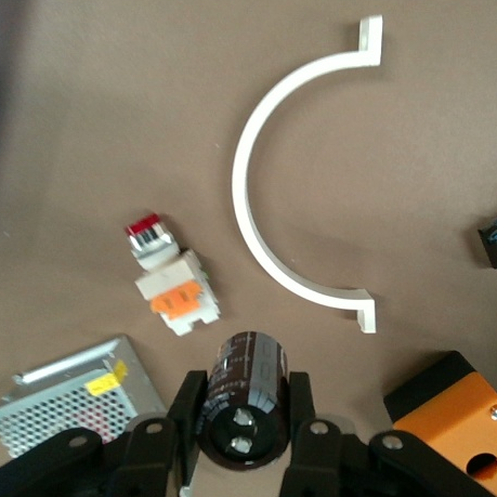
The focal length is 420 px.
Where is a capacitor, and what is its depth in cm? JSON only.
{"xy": [248, 363], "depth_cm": 15.1}
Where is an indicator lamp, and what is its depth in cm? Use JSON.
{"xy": [172, 285], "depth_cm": 27.0}
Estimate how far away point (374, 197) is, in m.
0.29
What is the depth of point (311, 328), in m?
0.31
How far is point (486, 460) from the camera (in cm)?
27.9
